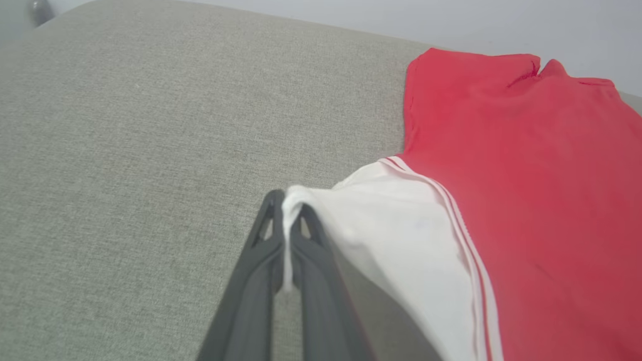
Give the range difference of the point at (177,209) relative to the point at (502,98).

About -14.4 cm

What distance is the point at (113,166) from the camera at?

About 20.9 cm

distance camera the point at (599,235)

About 25.3 cm

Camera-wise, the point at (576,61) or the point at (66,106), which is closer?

The point at (66,106)

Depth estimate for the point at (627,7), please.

About 56.6 cm

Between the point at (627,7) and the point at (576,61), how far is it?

About 11.7 cm

